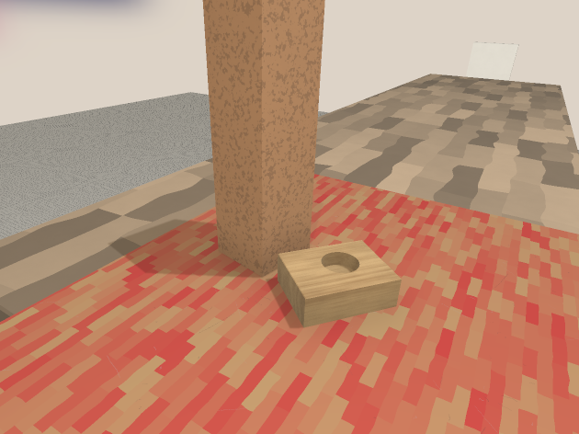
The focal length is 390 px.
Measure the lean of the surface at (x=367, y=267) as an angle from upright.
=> Approximately 90°.
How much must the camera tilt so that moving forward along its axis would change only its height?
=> Approximately 63°.
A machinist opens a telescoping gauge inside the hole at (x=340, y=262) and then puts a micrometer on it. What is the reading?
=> Approximately 0.031 m.
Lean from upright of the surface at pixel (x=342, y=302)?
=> Approximately 0°.
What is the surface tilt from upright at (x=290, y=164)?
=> Approximately 0°.
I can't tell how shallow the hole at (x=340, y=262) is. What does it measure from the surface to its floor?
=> Approximately 0.013 m.
